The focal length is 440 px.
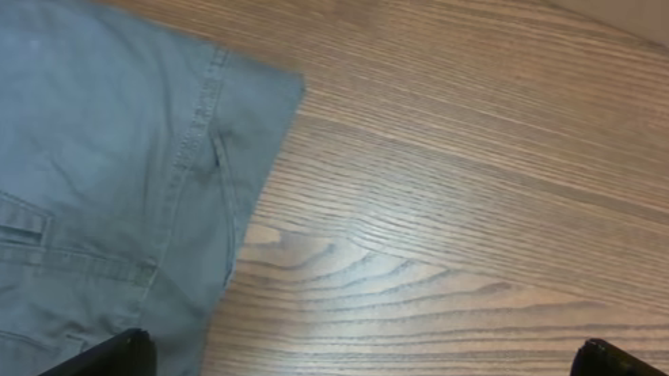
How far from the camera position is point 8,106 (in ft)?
0.867

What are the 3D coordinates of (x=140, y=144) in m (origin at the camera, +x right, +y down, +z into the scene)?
(-0.116, -0.026, 0.274)

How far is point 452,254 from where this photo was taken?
1.117 ft

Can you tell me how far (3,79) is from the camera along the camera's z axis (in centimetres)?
26.5

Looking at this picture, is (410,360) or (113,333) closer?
(113,333)

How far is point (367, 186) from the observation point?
0.337 m

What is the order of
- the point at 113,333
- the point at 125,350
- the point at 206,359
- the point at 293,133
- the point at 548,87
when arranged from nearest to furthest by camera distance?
1. the point at 125,350
2. the point at 113,333
3. the point at 206,359
4. the point at 293,133
5. the point at 548,87

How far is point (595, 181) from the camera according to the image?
37.2 centimetres

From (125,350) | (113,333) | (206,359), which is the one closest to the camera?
(125,350)

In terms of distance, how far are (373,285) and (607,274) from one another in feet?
0.685

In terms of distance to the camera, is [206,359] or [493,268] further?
[493,268]

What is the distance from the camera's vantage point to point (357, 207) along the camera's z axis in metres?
0.334

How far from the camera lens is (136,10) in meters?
0.330

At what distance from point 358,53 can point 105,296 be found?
24.5cm

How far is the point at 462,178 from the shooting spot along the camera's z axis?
35.1 centimetres

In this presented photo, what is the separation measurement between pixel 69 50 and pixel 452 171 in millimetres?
272

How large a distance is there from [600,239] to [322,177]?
0.813 ft

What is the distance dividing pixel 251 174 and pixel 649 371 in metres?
0.240

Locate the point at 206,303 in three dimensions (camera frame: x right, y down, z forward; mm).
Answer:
(-75, 69, 266)

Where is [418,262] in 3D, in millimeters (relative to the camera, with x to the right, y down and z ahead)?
(65, 58, 335)

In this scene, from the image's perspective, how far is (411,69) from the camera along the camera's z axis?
0.359m

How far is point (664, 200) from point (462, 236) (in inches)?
8.18

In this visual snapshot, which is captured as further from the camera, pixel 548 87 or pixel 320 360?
pixel 548 87
